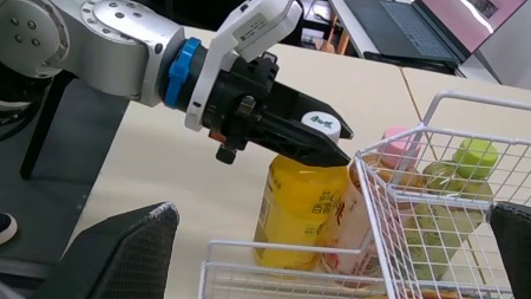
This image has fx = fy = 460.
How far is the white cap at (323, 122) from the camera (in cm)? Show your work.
Actual span ≈ 2.7 cm
Edges: (307, 113), (340, 133)
Apparent span = √((340 − 307)² + (133 − 113)²) = 39 px
Depth = focal length × actual span / apparent span = 460 × 2.7 / 39 = 31.8 cm
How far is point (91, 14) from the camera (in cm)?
28.8
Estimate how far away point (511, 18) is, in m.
1.038
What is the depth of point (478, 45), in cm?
95.2
